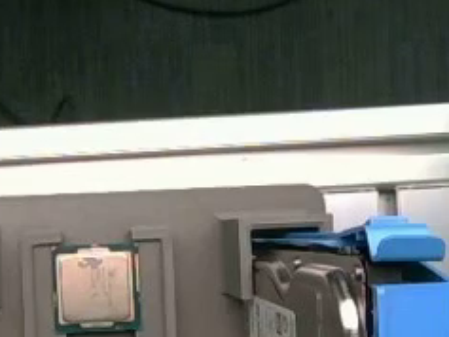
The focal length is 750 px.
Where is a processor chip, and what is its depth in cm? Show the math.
Position in the image: (95, 275)
Edge pixels: (97, 247), (97, 330)
Span in the image = 330 - 247 = 83 px
True span ≈ 3.6 cm
Distance = focal length * true span / span in the image = 750 * 3.6 / 83 = 32.5 cm
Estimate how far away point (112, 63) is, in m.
1.177
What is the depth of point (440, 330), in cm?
18.3
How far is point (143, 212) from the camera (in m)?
0.333
